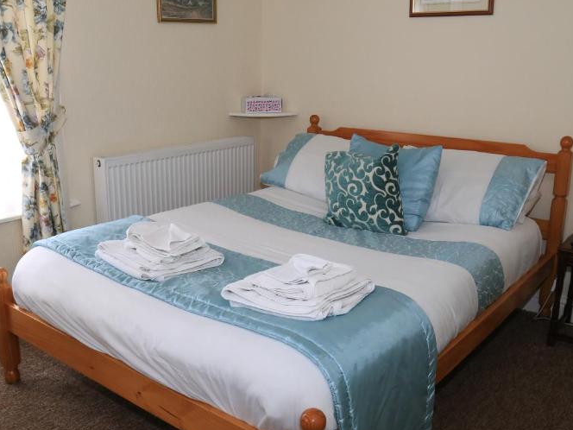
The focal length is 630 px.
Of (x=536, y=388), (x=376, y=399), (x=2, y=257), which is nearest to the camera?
(x=376, y=399)

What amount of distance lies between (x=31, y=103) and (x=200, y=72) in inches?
49.1

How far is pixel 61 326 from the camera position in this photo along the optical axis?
8.01 feet

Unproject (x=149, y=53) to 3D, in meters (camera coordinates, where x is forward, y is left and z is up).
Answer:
(3.78, 0.82, 0.97)

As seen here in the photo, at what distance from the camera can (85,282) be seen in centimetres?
240

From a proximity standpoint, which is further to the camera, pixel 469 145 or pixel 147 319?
pixel 469 145

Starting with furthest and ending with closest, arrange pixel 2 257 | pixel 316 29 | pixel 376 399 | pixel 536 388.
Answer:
pixel 316 29
pixel 2 257
pixel 536 388
pixel 376 399

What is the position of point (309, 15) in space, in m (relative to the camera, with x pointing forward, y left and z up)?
(4.20, -0.15, 1.31)

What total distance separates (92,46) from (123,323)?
6.28 feet

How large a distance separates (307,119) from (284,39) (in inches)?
22.6

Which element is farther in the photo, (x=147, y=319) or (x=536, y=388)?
(x=536, y=388)

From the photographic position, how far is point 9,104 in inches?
122

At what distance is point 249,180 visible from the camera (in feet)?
15.0

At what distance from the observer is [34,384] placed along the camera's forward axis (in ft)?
9.14

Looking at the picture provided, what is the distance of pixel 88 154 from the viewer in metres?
3.57

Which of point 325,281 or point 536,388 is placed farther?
point 536,388

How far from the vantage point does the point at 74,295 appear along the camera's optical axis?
237 centimetres

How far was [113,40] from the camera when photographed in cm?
357

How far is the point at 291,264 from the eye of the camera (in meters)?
2.27

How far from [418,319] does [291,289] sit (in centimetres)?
45

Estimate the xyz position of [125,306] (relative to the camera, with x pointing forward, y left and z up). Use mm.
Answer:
(2212, 567, -320)

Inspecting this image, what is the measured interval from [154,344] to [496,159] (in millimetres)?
2091

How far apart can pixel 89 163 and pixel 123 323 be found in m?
1.66
